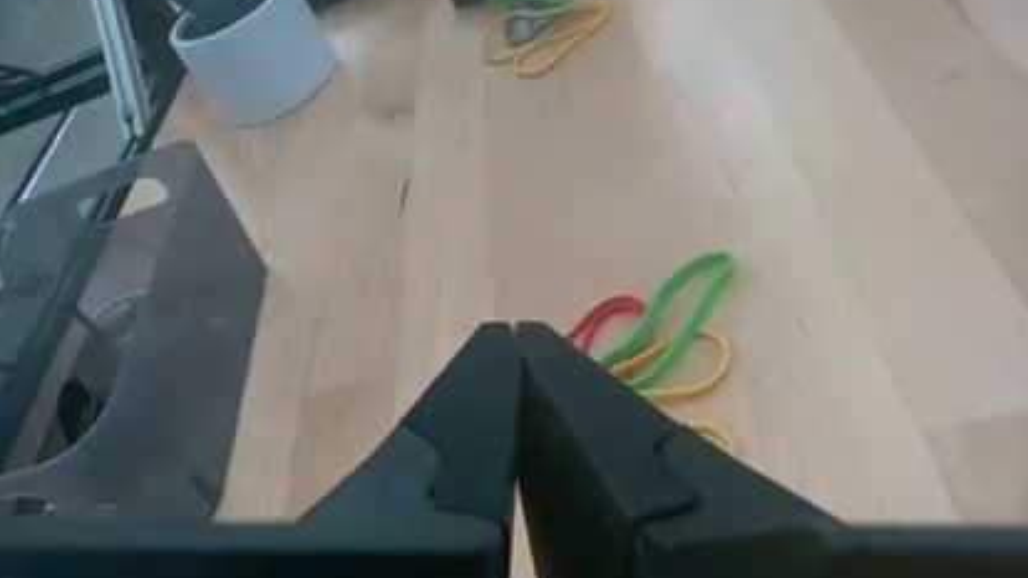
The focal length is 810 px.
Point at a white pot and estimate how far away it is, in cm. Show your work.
Pixel: (261, 63)
Edge pixels: (199, 86), (314, 18)
Apparent span = sqrt((314 - 199)**2 + (86 - 18)**2) = 134 px
Physical span ~ 9.4 cm
Depth = focal length * physical span / apparent span = 810 * 9.4 / 134 = 56.8 cm
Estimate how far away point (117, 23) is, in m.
0.671
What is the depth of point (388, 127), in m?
0.507
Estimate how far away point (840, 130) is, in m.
0.352
